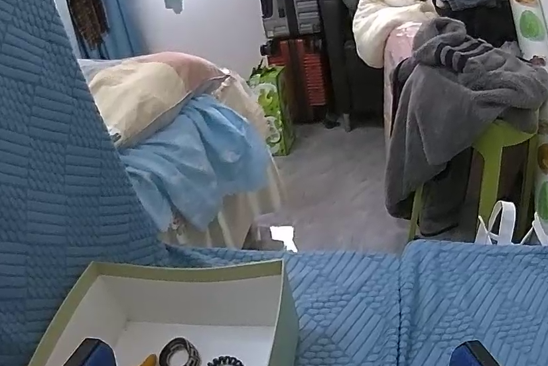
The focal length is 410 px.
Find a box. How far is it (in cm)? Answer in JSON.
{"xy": [268, 83], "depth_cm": 152.0}
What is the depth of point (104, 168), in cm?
49.9
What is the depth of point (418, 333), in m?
0.423
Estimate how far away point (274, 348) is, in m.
0.332
